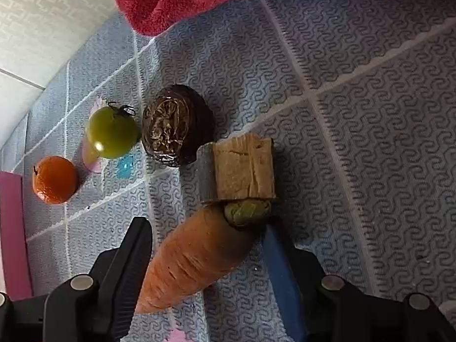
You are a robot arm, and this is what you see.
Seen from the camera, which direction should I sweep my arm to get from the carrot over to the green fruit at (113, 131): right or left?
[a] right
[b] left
b

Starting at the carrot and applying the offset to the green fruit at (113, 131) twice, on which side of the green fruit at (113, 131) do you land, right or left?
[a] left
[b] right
a

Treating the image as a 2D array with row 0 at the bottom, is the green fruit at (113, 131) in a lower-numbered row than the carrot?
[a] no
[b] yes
a

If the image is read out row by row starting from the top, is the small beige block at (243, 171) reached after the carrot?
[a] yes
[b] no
b

